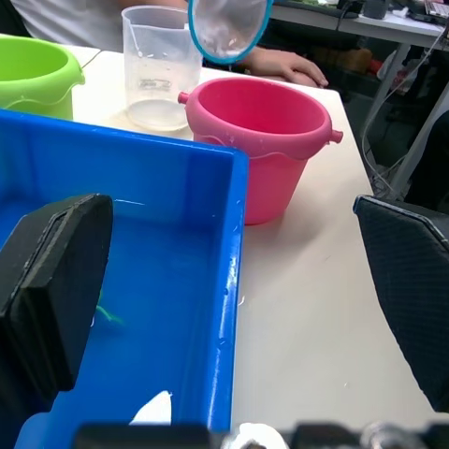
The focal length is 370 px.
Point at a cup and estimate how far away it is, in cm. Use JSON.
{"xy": [163, 60], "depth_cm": 36.4}
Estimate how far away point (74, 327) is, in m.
0.069
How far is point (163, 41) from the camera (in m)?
0.348
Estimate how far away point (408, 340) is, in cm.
7.4
